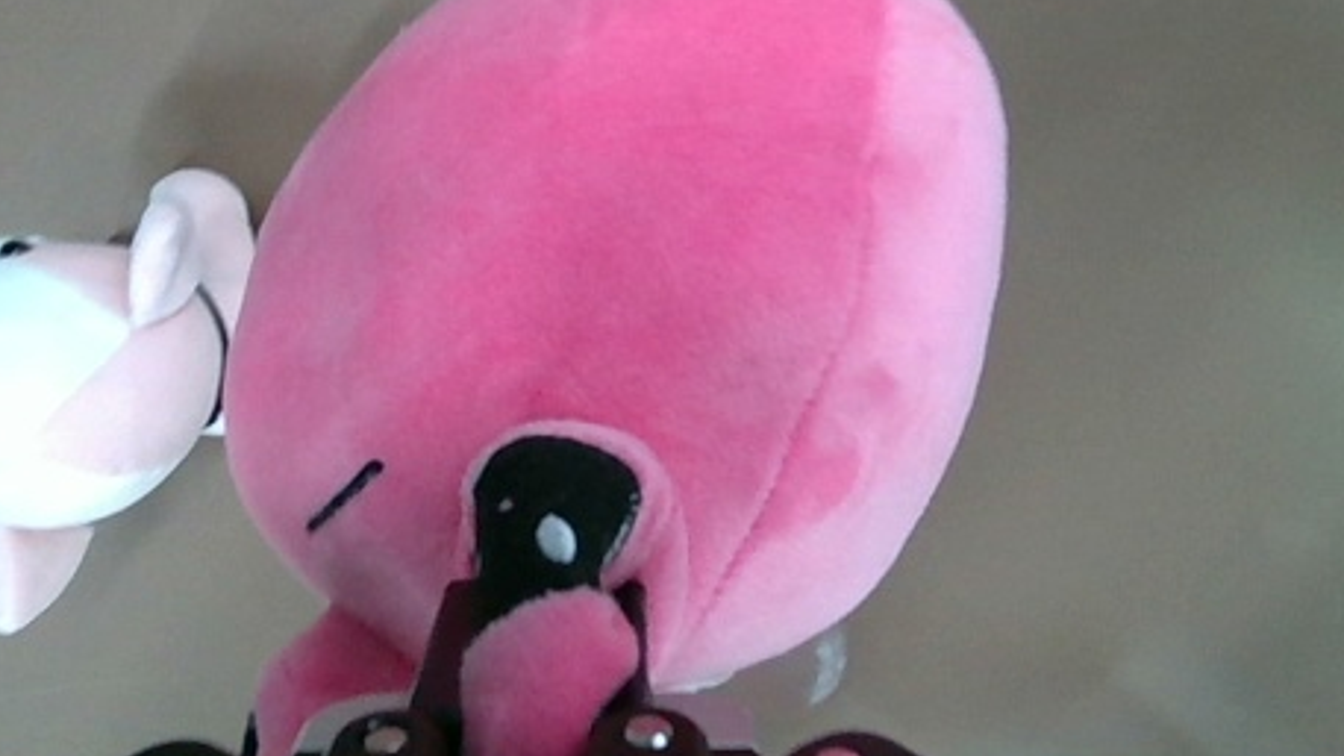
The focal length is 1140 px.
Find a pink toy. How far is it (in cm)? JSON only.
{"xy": [622, 295], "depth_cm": 16.9}
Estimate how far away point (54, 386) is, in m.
0.38
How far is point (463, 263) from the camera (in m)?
0.18
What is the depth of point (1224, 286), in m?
0.56
